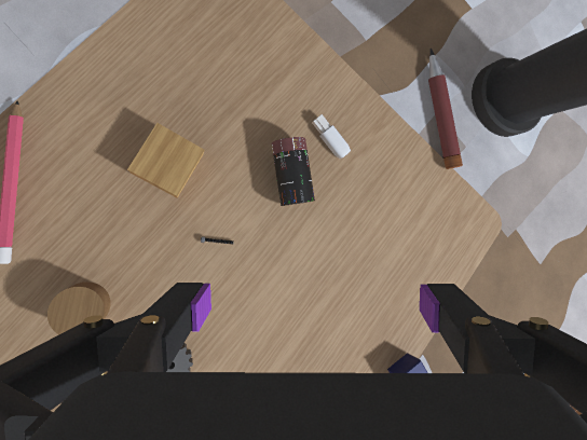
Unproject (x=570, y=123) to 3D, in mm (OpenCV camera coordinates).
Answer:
(351, -122, 516)

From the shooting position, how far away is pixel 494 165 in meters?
0.48

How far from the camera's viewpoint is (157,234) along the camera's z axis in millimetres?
386

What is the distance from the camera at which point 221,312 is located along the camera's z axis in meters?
0.40

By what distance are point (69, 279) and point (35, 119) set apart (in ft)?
0.45

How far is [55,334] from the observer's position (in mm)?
365

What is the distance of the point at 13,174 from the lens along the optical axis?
35.0cm

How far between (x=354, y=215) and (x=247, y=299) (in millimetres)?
136

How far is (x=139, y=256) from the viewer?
1.254 feet

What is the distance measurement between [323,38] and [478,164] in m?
0.23

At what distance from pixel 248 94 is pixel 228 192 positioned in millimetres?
99

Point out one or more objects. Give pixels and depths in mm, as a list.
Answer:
- pencil (9,187): 349 mm
- battery (292,170): 387 mm
- block (166,160): 365 mm
- cylinder (78,305): 339 mm
- plug (331,137): 417 mm
- marker (444,114): 448 mm

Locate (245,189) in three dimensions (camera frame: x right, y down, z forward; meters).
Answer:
(-0.046, -0.030, 0.408)

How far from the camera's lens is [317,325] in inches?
16.66

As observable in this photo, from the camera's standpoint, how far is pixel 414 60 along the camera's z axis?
1.510 ft
